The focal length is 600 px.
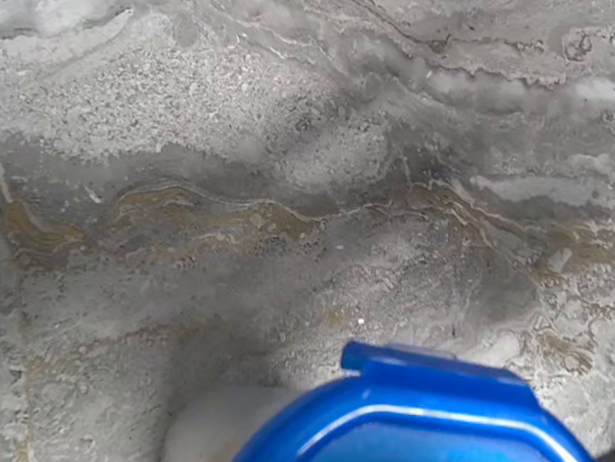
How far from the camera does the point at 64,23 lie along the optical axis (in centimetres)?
23.0

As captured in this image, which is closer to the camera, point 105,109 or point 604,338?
point 105,109

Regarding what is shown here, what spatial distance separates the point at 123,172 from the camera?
0.227 m

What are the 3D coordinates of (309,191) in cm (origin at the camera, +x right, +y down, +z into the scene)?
(0.1, -1.6, 24.8)

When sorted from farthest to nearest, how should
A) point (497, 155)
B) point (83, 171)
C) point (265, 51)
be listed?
1. point (497, 155)
2. point (265, 51)
3. point (83, 171)

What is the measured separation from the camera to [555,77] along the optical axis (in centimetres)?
29.8

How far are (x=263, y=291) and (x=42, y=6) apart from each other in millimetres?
133

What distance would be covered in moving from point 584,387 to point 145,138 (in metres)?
0.219

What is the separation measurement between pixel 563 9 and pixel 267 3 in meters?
0.160

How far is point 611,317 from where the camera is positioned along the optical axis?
11.16 inches

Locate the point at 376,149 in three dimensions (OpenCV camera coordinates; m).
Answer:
(0.030, -0.034, 0.261)

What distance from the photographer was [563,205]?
0.939 feet

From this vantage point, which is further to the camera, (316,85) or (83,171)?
(316,85)

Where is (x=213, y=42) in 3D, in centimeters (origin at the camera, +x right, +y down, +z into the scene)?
(-3.9, -7.4, 24.6)

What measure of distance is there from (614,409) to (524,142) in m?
0.123

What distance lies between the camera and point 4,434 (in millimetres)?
202

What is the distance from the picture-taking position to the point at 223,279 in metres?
0.232

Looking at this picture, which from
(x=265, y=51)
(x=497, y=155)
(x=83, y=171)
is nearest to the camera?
(x=83, y=171)

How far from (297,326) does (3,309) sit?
0.106 metres

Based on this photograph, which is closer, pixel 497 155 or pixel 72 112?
pixel 72 112

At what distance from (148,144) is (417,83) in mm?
124

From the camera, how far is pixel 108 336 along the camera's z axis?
21.6 centimetres

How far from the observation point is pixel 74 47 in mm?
230
